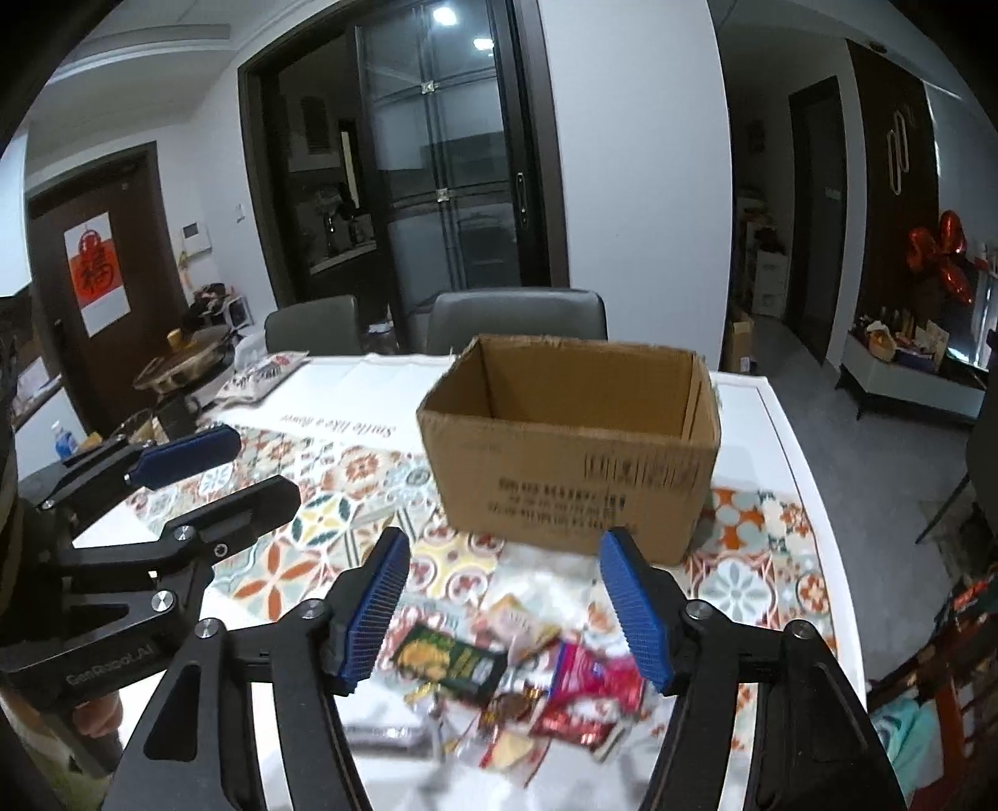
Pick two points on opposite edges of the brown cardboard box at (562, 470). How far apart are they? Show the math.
Real size: about 20.5 cm
Edges: (552, 549), (580, 340)
Size in pixels = sqrt((580 - 552)^2 + (549 - 340)^2) = 211 px
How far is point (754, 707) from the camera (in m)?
0.190
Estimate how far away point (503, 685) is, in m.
0.250
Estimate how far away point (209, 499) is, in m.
0.463
